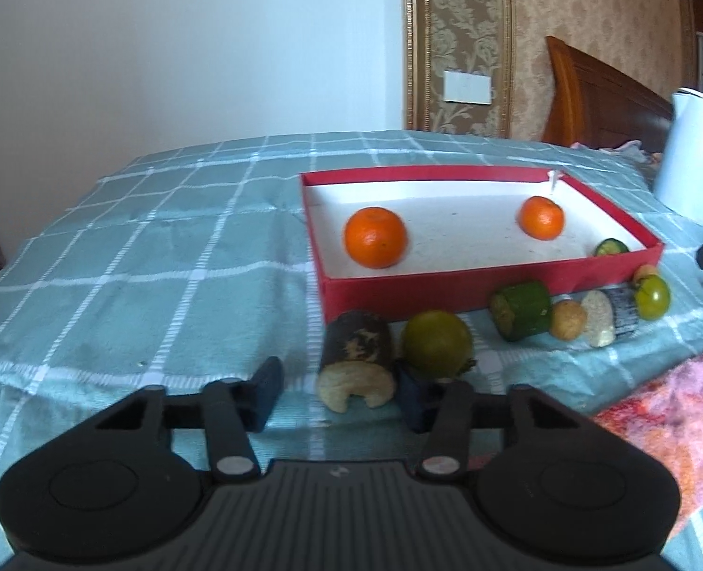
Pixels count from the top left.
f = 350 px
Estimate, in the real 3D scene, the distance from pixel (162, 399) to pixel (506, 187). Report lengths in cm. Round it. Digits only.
39
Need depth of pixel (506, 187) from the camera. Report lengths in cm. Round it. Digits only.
37
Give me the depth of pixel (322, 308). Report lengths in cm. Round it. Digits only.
20
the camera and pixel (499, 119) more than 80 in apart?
nope
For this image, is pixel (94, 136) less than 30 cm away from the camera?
nope
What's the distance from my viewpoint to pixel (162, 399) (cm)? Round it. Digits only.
8
